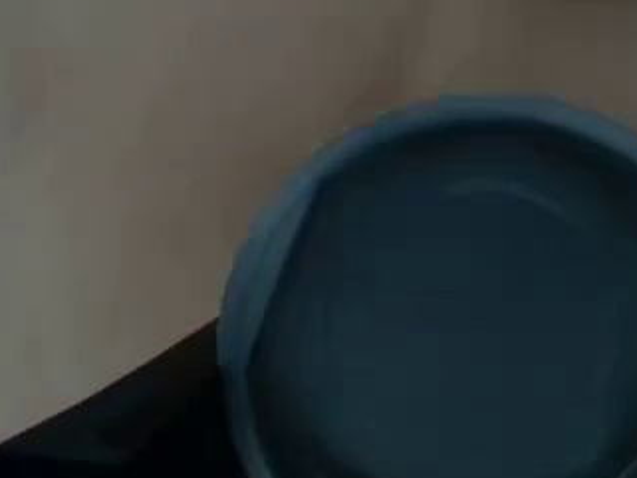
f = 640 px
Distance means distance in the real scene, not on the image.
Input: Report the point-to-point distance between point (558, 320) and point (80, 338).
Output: 3.9 in.
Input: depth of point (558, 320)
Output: 3.3 in.
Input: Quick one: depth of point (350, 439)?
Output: 3.5 in.
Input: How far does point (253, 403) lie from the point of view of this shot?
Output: 3.4 in.
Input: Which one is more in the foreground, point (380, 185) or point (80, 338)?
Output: Point (380, 185).
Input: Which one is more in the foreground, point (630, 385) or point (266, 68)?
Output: Point (630, 385).
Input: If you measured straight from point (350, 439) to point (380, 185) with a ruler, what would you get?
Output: 1.4 in.
